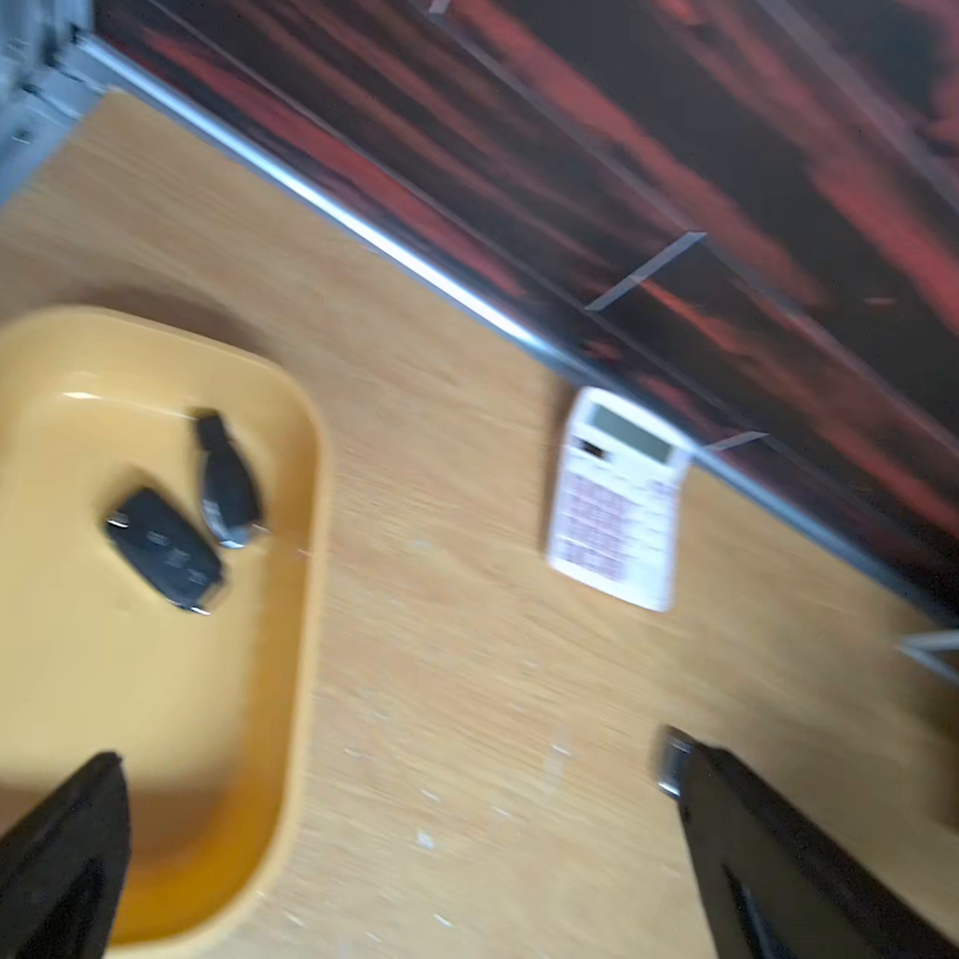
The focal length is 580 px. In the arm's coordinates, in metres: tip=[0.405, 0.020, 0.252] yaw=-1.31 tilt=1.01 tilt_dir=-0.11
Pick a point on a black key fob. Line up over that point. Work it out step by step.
Black key fob: pixel (164, 546)
Spot straight below the gripper: (157, 757)
Offset right in the picture ≈ -0.015 m
Offset up in the picture ≈ 0.095 m
Picture right, in the arm's axes = (cos(yaw), sin(yaw)) = (cos(-1.31), sin(-1.31)) = (0.258, -0.966)
Picture up, in the arm's axes = (-sin(yaw), cos(yaw)) = (0.966, 0.258)
Move = offset right × picture right + offset up × picture up = -0.015 × (0.258, -0.966) + 0.095 × (0.966, 0.258) = (0.088, 0.039) m
Target = tip + move = (0.405, 0.020) + (0.088, 0.039) = (0.493, 0.059) m
Length of the move = √(0.088² + 0.039²) = 0.096 m
Lined up already (within 0.02 m)? 0.096 ≥ 0.02, so no
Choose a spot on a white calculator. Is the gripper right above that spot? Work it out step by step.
White calculator: pixel (627, 457)
Spot straight below the gripper: (157, 757)
Offset right in the picture ≈ 0.338 m
Offset up in the picture ≈ 0.212 m
Picture right, in the arm's axes = (cos(yaw), sin(yaw)) = (cos(-1.31), sin(-1.31)) = (0.258, -0.966)
Picture up, in the arm's axes = (-sin(yaw), cos(yaw)) = (0.966, 0.258)
Move = offset right × picture right + offset up × picture up = 0.338 × (0.258, -0.966) + 0.212 × (0.966, 0.258) = (0.292, -0.272) m
Target = tip + move = (0.405, 0.020) + (0.292, -0.272) = (0.697, -0.252) m
Length of the move = √(0.292² + (-0.272)²) = 0.399 m
Lined up (within 0.02 m)? 0.399 ≥ 0.02, so no
